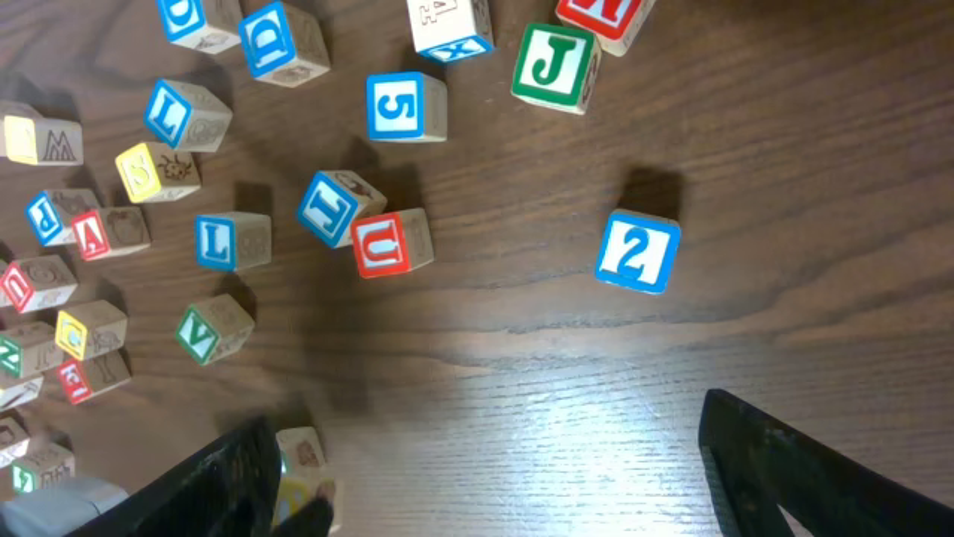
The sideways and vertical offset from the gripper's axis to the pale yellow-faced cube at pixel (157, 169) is 19 centimeters left and 0 centimeters up.
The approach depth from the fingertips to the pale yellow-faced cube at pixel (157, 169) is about 22 centimeters.
